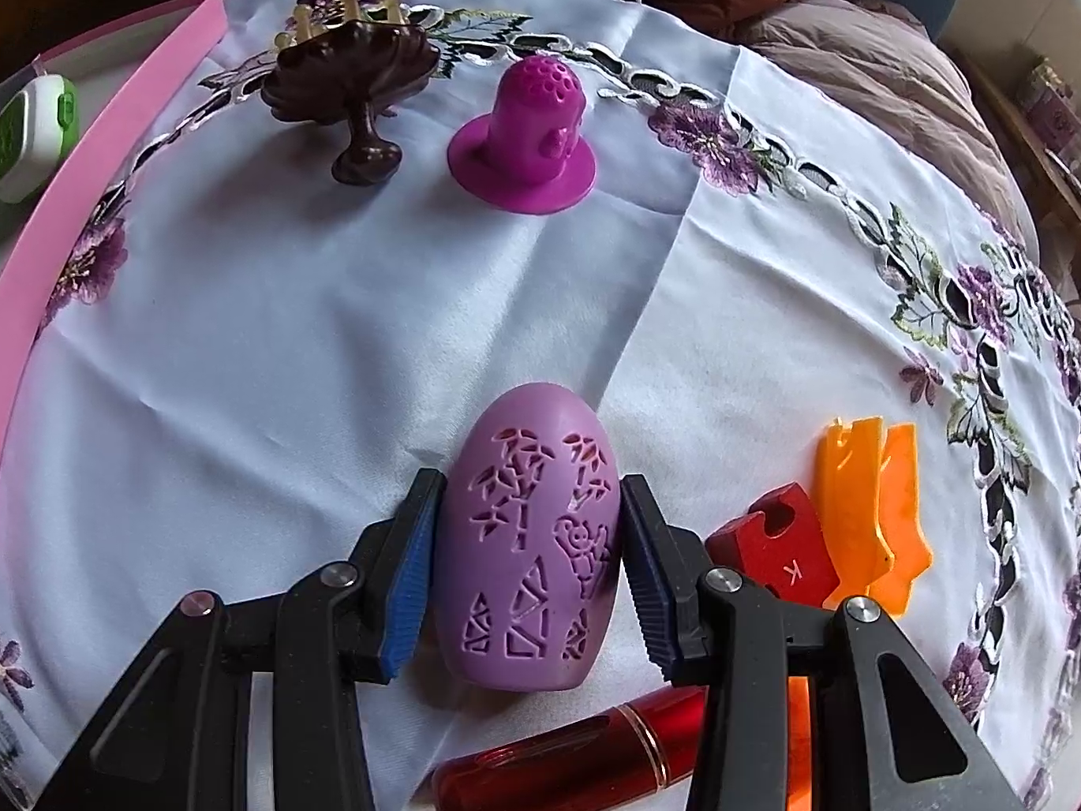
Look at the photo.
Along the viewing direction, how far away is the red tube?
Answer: 7.8 centimetres
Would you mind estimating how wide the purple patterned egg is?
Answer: 4.0 centimetres
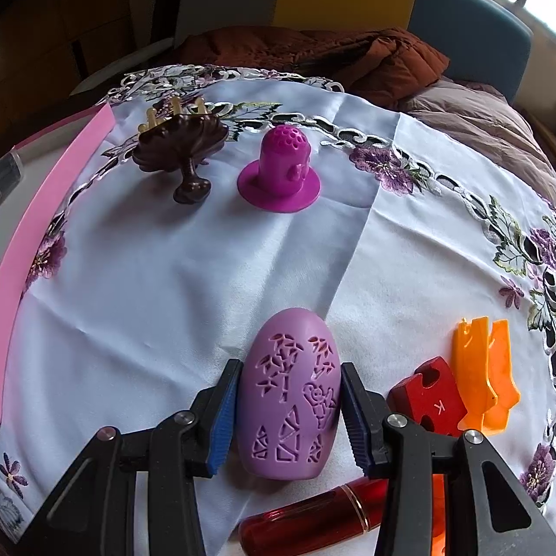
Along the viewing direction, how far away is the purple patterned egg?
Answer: 9.3 centimetres
